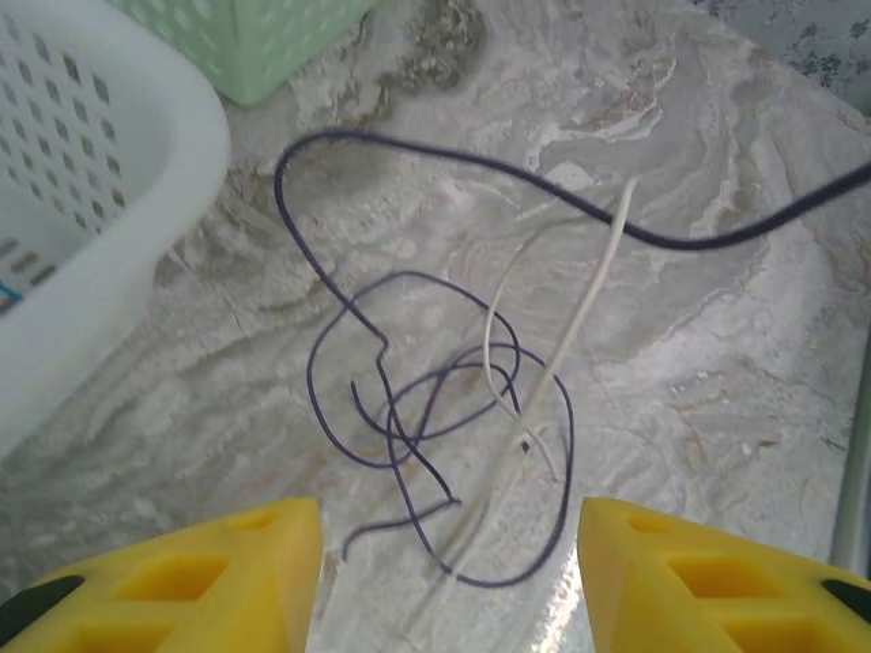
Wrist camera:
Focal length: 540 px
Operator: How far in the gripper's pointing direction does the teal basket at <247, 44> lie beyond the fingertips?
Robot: 18.9 centimeters
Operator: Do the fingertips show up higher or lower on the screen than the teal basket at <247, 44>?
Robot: lower
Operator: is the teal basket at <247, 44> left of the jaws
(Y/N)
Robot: Y
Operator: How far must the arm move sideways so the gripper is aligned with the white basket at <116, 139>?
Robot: 10.0 centimeters left
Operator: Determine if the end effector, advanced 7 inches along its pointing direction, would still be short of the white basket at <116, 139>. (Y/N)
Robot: N
